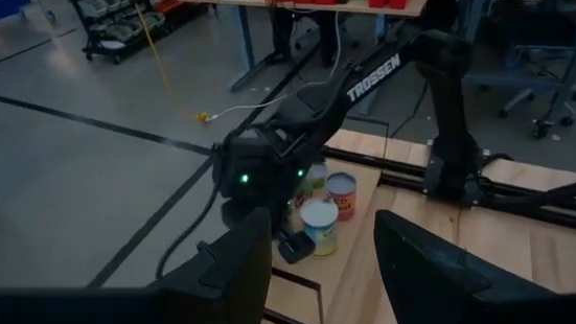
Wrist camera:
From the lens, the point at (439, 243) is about eight centimetres away.
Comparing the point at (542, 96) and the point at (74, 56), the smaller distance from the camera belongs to the point at (542, 96).
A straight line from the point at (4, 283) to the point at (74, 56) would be three hundred three centimetres long.
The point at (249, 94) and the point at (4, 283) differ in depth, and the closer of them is the point at (4, 283).
